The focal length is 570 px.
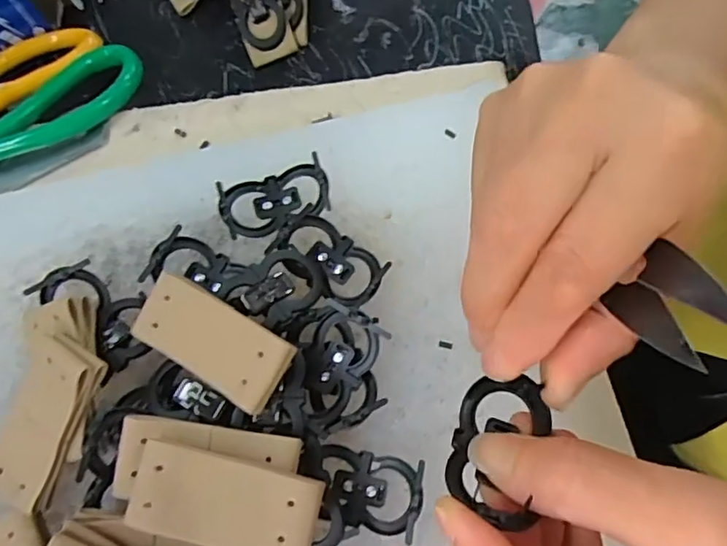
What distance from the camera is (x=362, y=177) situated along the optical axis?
257 millimetres

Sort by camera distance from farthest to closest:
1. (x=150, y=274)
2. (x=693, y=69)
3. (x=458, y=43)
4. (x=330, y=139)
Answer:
1. (x=458, y=43)
2. (x=330, y=139)
3. (x=150, y=274)
4. (x=693, y=69)

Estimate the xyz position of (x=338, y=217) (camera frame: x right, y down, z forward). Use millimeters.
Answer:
(-11, -24, 249)

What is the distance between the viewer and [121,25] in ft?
1.146

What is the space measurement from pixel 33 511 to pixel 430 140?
0.219 metres

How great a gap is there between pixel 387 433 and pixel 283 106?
175 millimetres

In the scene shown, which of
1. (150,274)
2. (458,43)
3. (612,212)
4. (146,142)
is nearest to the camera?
(612,212)

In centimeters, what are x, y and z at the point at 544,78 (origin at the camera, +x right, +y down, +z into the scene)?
(4.9, -5.3, 15.4)

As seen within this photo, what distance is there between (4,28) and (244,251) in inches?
8.59

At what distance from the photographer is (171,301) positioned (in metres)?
0.219

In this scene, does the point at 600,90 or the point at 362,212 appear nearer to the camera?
the point at 600,90

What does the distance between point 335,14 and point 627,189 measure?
0.853 feet

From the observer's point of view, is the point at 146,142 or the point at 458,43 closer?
the point at 146,142

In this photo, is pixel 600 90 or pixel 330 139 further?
pixel 330 139

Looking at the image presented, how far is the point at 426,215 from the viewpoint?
0.250 meters

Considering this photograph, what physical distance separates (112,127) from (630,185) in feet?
0.850

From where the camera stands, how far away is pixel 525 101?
0.159 meters

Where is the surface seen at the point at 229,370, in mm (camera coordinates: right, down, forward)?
(-49, 35, 207)

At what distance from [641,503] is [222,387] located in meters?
0.137

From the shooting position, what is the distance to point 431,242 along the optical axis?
0.245 metres

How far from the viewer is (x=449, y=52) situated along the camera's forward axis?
0.325 metres

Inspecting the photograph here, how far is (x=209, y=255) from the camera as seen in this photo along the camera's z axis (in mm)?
247

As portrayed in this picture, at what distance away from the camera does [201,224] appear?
0.842ft
